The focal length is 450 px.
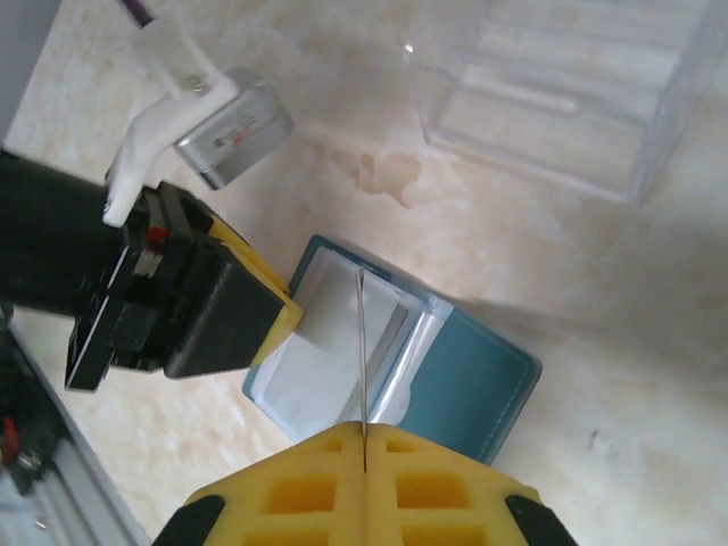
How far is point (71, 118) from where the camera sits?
0.447 meters

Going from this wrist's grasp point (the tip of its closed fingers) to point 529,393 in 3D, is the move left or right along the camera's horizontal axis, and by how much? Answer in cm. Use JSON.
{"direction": "right", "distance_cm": 6.6}

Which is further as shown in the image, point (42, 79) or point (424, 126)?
point (42, 79)

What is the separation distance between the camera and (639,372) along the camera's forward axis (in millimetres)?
168

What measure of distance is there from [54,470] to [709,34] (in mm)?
498

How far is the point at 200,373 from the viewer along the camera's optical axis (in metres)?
0.195

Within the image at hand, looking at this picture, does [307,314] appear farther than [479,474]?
Yes

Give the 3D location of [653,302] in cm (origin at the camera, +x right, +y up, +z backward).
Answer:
(11.0, -0.9, -16.9)

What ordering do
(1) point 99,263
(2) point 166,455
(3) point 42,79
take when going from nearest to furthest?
1. (1) point 99,263
2. (2) point 166,455
3. (3) point 42,79

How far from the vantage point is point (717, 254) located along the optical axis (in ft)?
0.530

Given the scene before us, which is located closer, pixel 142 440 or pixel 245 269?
pixel 245 269

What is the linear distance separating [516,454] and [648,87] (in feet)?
0.529

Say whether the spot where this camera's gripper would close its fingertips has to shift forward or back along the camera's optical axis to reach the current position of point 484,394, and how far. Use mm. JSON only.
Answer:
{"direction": "forward", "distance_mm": 90}

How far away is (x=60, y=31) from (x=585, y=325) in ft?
1.992

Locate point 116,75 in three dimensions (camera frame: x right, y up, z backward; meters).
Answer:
(-0.231, 0.188, -0.412)

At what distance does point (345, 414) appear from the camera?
8.59 inches

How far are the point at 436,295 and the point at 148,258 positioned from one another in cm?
12.5

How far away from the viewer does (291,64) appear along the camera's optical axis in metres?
0.293

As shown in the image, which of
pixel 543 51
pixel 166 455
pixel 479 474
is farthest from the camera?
pixel 166 455

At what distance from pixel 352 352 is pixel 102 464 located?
0.240 m

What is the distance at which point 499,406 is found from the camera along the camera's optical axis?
0.180 meters

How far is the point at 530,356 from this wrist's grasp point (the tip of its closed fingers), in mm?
113

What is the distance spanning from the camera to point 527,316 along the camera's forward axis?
0.631ft

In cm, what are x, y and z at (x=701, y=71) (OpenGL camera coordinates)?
(13.2, 8.1, -17.3)

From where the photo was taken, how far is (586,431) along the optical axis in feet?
0.571

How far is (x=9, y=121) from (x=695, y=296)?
685 mm

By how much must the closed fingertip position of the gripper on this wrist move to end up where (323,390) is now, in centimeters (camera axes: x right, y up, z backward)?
(-2.1, -2.2, -13.4)
